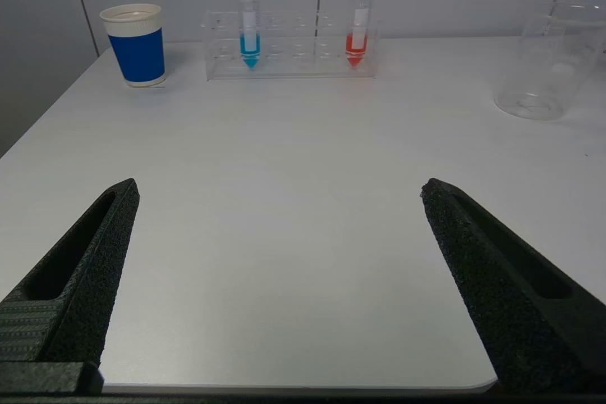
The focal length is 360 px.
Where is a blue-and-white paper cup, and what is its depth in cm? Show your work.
Pixel: (132, 20)
Edge pixels: (113, 47), (162, 43)
Size in pixels = sqrt((162 - 113)^2 + (47 - 43)^2) = 49 px
Real size ≈ 6.5 cm
Depth = focal length * real size / size in pixels = 360 * 6.5 / 49 = 47.8 cm
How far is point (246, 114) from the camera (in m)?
0.438
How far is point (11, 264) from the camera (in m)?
0.271
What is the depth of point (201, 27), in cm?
64.7
